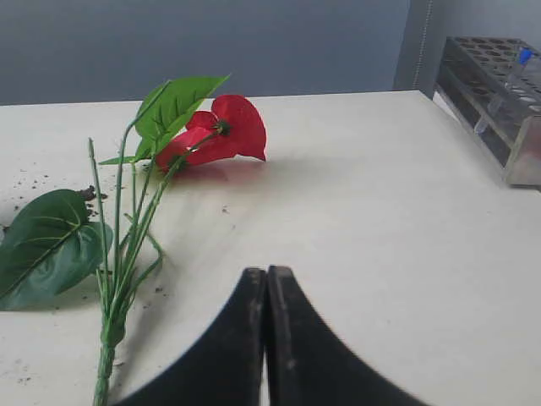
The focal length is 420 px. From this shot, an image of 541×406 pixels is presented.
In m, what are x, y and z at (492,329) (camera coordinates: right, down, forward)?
(0.173, 0.111, 0.326)

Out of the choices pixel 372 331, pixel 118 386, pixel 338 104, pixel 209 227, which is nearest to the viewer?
pixel 118 386

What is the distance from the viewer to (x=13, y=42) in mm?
889

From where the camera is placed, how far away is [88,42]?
0.922m

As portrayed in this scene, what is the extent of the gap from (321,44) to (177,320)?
0.865 meters

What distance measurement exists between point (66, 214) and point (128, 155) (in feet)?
0.640

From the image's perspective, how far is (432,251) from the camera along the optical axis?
15.60 inches

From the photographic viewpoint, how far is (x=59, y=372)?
0.291m

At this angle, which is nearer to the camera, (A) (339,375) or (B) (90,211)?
(A) (339,375)

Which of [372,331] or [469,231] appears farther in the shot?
[469,231]

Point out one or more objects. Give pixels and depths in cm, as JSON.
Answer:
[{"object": "test-tube rack", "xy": [499, 101], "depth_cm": 49.8}, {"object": "flower", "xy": [221, 132], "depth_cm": 47.4}]

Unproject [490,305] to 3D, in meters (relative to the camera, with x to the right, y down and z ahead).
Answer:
(0.181, 0.098, 0.345)

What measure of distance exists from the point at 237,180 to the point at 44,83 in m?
0.692

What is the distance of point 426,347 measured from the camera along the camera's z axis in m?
0.312

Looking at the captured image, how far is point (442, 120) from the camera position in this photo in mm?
631

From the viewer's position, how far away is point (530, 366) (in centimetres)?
30.0

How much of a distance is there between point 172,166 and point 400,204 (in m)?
0.258

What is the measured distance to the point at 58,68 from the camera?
0.937m
